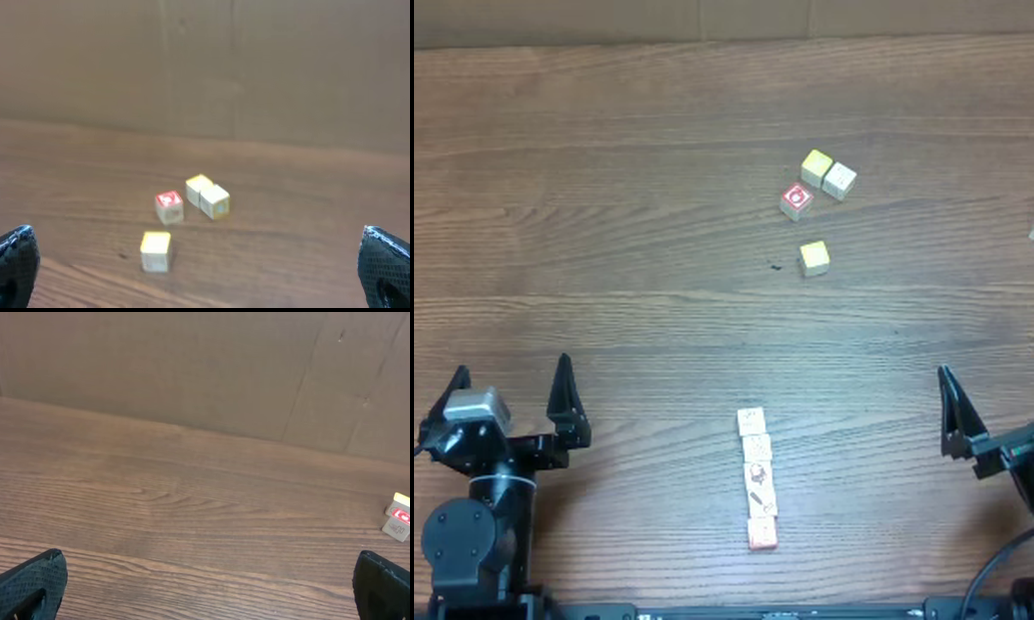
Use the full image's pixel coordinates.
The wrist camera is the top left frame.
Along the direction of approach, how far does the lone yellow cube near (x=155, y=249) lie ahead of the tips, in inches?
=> ~8.1 inches
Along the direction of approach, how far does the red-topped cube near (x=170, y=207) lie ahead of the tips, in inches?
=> ~11.2 inches
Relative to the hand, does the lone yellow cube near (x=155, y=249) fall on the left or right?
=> left
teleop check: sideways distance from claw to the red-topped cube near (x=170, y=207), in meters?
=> left by 0.037 meters
